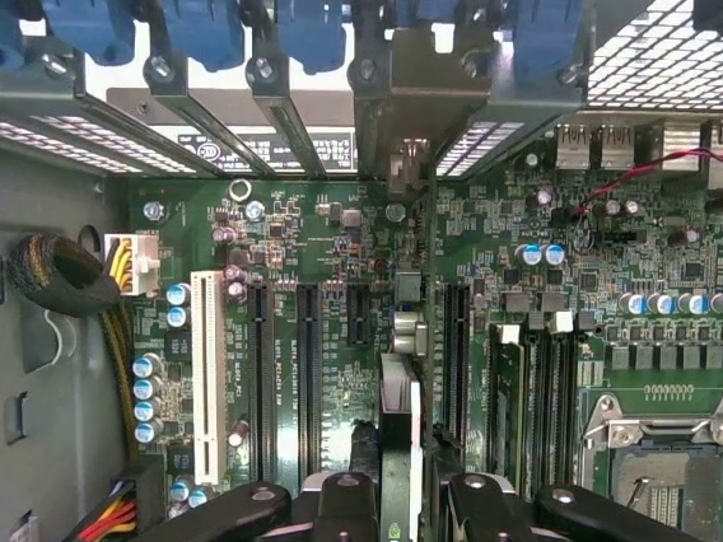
Seen from the camera, which is farther off, the point at (231, 23) or the open CPU socket near (666, 466)?
=> the open CPU socket near (666, 466)
what's the real distance the open CPU socket near (666, 466) to the motherboard near (316, 256)
Give it in inches.
=> approximately 7.0 inches
What distance is there between the point at (223, 439) and the point at (190, 32) in inches?
=> approximately 6.5 inches
